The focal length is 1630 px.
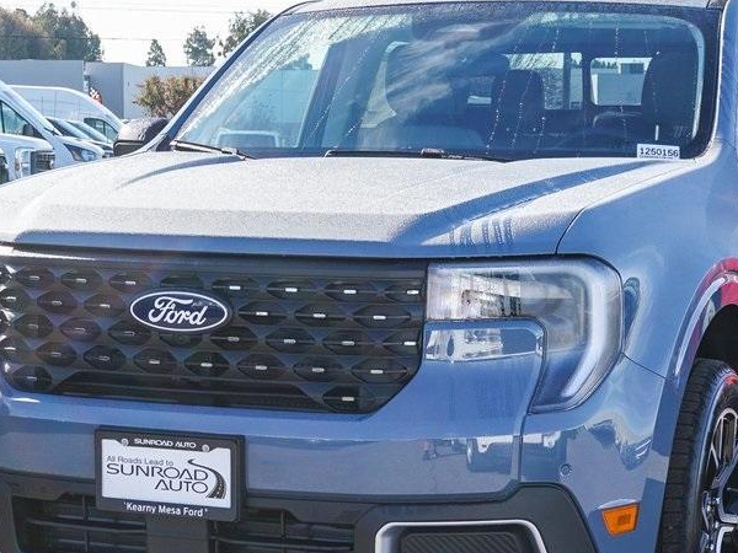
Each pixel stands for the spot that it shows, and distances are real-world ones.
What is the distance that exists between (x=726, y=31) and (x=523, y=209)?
5.20 feet

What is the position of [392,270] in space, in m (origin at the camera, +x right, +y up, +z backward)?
(0.05, 0.01, -3.47)

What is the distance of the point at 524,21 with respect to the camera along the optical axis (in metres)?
5.09

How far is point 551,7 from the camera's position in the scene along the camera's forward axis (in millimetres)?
5155

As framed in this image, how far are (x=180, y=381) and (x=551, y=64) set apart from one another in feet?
5.92

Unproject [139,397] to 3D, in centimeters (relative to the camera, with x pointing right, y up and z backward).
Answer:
(-51, -27, -364)

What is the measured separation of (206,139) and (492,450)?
2.08m

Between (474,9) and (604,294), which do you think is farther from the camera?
(474,9)

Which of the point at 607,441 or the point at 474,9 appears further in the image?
the point at 474,9

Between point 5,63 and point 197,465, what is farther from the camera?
point 5,63

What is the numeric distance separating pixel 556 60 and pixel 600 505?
70.6 inches

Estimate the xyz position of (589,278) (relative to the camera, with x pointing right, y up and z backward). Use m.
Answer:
(0.47, 0.00, -3.49)

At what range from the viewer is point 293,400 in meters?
3.52

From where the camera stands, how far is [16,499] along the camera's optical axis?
12.2ft

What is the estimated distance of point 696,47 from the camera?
4886 mm

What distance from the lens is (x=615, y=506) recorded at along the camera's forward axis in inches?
139

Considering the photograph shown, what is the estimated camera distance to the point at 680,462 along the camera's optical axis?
3.78m

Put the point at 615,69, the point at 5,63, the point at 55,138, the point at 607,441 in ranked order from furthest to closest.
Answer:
1. the point at 5,63
2. the point at 55,138
3. the point at 615,69
4. the point at 607,441

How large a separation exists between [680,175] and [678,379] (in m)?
0.67

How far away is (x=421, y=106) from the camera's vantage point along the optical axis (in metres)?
4.90

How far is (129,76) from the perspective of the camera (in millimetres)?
78675

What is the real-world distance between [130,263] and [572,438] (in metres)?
1.05

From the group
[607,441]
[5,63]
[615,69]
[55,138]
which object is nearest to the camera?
[607,441]
